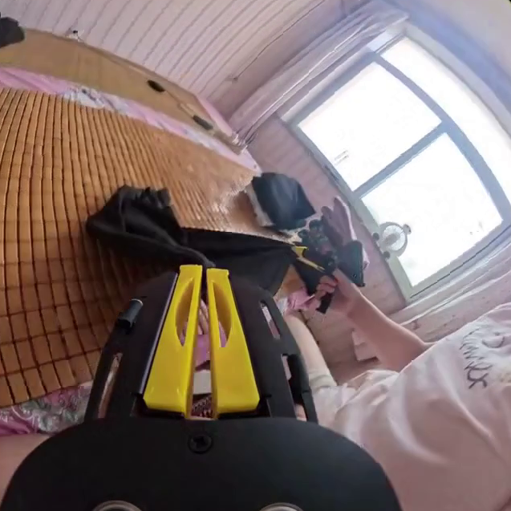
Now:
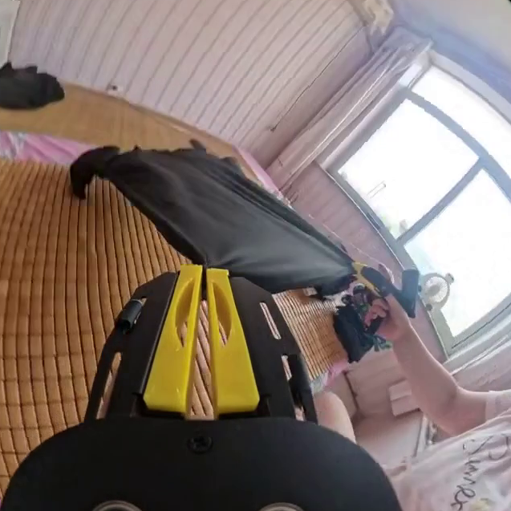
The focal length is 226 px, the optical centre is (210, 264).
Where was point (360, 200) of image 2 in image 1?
[319, 153]
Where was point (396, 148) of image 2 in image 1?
[358, 106]
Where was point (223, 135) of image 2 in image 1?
[183, 82]
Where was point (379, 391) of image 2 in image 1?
[340, 339]
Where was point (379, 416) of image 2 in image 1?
[343, 363]
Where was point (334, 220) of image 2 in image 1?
[293, 170]
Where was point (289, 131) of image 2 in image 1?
[252, 83]
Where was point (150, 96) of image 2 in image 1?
[110, 40]
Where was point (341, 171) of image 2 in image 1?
[301, 124]
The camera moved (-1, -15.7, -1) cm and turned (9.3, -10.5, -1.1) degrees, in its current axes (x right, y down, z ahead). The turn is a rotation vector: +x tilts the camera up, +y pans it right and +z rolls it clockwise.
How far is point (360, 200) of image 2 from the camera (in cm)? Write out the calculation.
Match in image 1: (319, 153)
Lens distortion: too large to triangulate
Depth by eye ≈ 192.2 cm
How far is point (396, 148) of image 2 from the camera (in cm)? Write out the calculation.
Match in image 1: (358, 106)
Lens distortion: too large to triangulate
Depth by eye ≈ 160.9 cm
